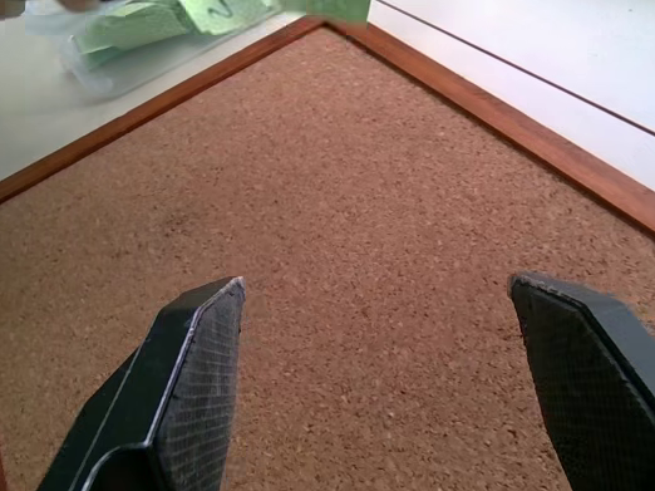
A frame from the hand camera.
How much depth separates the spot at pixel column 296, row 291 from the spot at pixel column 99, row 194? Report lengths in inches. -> 2.8 in
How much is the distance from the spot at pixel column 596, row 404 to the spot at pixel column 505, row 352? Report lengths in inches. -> 4.6 in
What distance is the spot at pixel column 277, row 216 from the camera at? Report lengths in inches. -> 9.8 in
